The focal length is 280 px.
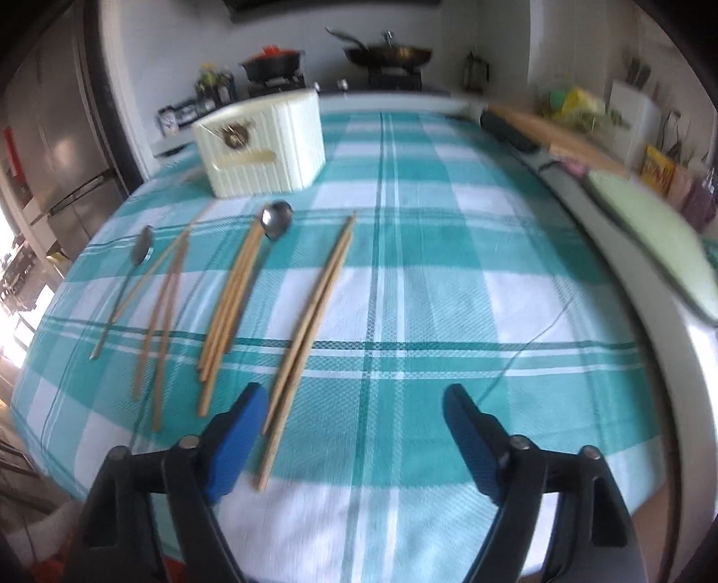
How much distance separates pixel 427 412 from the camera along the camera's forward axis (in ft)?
0.53

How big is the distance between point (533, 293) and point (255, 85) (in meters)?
1.10

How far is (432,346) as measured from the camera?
189mm

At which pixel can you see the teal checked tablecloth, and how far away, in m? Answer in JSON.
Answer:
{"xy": [448, 269], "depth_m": 0.235}

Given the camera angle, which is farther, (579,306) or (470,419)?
(579,306)

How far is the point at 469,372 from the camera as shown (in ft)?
0.57

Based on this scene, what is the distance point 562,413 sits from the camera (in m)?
0.14

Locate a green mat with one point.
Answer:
[660,242]

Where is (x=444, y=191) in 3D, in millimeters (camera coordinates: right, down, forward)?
(117, -154, 323)

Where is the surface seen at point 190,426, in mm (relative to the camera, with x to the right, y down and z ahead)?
(-115, 82, 157)

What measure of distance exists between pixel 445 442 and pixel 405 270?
0.15m

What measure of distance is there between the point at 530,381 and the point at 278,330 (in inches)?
7.55

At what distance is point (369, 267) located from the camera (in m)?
0.24

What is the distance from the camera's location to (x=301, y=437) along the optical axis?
154mm

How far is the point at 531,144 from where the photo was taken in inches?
13.02

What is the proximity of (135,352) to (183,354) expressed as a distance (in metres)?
0.07

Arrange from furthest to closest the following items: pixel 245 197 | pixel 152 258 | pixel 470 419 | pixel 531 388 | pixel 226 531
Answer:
pixel 245 197 → pixel 152 258 → pixel 531 388 → pixel 226 531 → pixel 470 419

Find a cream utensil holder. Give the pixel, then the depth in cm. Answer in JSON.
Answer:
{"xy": [263, 144], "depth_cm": 28.4}

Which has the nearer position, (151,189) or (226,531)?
(226,531)

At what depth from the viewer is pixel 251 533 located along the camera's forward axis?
11.3cm
